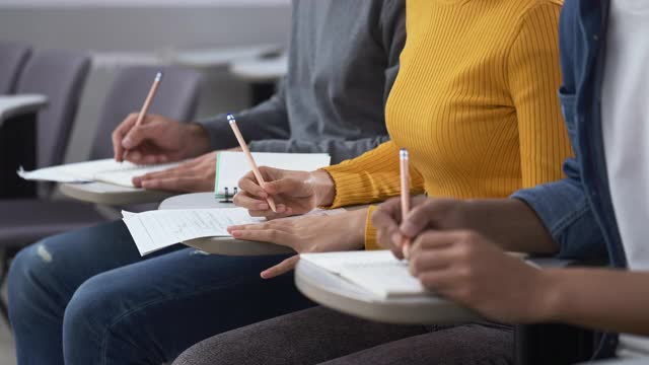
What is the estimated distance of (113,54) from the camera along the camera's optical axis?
5.46 m

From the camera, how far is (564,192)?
1310 mm

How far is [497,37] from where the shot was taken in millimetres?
1540

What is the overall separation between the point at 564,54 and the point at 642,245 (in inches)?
10.7

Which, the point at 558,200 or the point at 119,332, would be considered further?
the point at 119,332

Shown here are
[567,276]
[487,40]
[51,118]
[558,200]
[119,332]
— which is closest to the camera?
[567,276]

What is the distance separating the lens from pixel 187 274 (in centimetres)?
188

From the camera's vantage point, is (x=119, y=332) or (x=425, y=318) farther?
(x=119, y=332)

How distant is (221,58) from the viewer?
5.18 metres

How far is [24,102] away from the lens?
3340mm

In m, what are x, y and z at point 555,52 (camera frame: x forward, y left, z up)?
(1.47, -0.32, 0.18)

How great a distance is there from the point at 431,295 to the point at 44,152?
2675 mm

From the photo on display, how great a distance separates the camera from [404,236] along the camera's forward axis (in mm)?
1201

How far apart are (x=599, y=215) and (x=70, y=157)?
4.52 meters

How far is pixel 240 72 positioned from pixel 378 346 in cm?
348

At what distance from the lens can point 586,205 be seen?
1.30 meters

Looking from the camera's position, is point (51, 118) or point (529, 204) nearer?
point (529, 204)

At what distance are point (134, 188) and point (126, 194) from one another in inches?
1.3

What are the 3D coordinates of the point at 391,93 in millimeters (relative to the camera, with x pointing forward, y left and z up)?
(1770, -112, 148)

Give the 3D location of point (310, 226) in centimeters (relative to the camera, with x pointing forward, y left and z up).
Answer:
(158, 2, -7)

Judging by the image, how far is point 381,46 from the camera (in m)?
2.07

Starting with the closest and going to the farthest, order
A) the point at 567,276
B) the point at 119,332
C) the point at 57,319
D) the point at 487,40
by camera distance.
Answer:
the point at 567,276
the point at 487,40
the point at 119,332
the point at 57,319

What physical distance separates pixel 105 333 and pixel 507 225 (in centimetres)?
87
